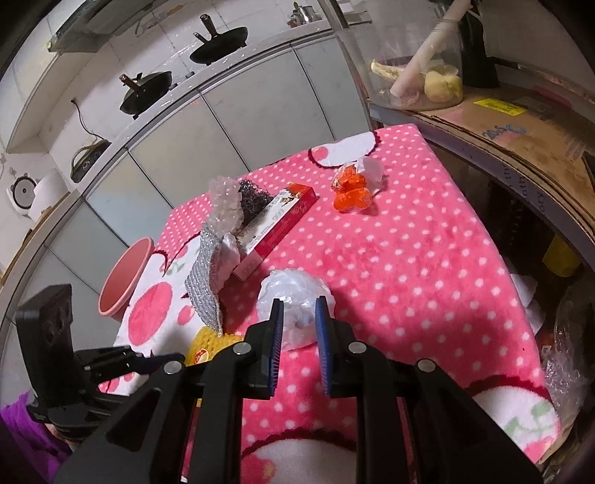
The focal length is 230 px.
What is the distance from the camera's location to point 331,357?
0.076m

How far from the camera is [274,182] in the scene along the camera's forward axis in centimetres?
36.0

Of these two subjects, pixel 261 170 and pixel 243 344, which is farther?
pixel 261 170

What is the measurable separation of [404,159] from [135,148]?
3.202 ft

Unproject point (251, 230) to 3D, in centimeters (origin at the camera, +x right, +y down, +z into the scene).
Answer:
(-5.4, -1.7, 25.9)

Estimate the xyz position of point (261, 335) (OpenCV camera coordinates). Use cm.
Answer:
(-1.5, 3.8, 9.0)

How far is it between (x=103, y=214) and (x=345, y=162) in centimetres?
115.8

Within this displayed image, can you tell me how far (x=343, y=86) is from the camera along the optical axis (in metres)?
0.771

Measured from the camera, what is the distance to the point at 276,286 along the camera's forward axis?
141 mm

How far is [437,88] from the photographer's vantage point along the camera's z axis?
25.0 cm

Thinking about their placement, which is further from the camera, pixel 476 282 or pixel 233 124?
pixel 233 124

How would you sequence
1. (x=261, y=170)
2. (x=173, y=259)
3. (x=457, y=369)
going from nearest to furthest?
(x=457, y=369)
(x=173, y=259)
(x=261, y=170)

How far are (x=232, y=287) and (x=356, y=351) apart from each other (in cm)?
19.5

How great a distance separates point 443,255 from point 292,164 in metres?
0.277

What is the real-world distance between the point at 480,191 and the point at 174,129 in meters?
1.056

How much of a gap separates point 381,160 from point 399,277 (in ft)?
0.607

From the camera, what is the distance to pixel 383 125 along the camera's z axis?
460mm

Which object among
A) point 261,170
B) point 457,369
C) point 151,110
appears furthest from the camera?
point 151,110

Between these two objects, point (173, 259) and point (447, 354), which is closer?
point (447, 354)

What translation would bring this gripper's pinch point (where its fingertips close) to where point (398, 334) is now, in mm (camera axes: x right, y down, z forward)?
(70, 27, 13)

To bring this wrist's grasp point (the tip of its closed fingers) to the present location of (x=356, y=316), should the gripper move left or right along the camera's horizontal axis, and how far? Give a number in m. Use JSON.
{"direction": "right", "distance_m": 0.044}

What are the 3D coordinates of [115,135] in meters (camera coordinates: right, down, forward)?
(-1.204, -0.726, 1.020)

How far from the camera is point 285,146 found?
899mm

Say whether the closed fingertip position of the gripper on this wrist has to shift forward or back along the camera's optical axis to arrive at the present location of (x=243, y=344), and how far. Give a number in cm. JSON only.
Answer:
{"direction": "back", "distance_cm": 4.9}

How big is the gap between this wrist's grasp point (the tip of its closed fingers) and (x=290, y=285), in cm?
1.6

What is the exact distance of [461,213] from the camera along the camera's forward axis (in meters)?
0.173

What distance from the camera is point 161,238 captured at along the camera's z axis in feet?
1.345
